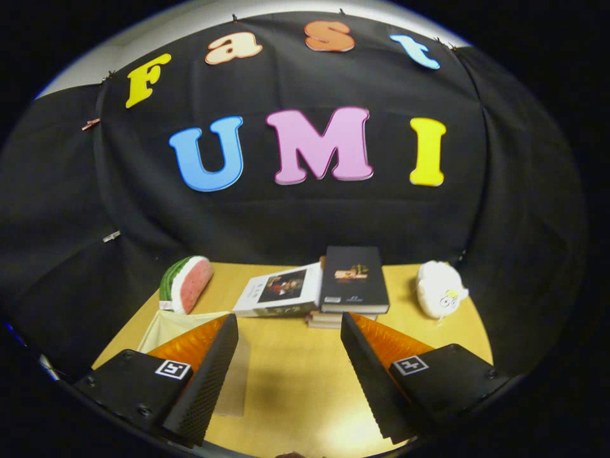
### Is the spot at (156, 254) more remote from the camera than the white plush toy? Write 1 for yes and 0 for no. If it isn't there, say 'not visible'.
1

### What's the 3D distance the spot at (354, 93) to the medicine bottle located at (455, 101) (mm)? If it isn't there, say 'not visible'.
not visible

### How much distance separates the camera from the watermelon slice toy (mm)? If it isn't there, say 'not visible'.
about 588 millimetres

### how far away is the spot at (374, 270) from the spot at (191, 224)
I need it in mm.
about 793 millimetres

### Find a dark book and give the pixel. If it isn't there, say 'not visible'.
(354, 280)

